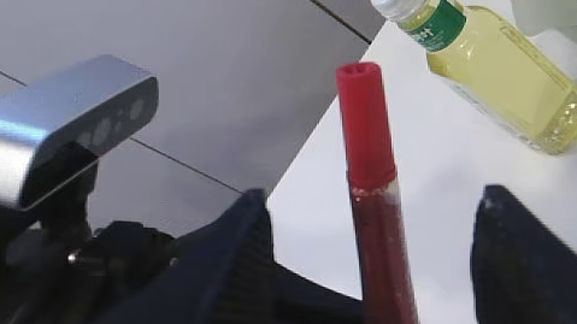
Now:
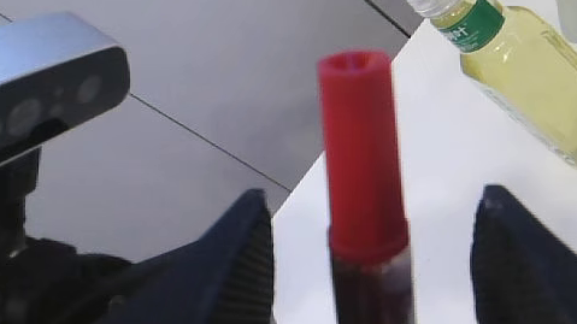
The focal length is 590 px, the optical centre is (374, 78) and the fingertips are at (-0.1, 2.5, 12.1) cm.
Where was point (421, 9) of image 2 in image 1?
[387, 14]
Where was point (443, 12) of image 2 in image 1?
[409, 16]
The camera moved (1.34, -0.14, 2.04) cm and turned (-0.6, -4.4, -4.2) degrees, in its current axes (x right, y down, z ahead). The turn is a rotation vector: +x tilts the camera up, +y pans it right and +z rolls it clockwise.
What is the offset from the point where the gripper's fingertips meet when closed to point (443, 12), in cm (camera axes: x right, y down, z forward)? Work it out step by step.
Same point in image 1: (409, 16)
Lens distortion: small, but the shift is too small to rely on once the turn is undone
Estimated depth: about 37.5 cm
Right of the camera = (x - centre x) * depth / focal length = (443 - 374) * 37.5 / 590 = 4.4 cm
Down from the camera = (y - centre y) * depth / focal length = (12 - 78) * 37.5 / 590 = -4.2 cm
Offset = (right, down, depth) - fingertips = (4.4, -4.2, 37.5) - (-0.1, 2.5, 12.1) = (4.5, -6.7, 25.4) cm
Is that point where the fingertips would close? no
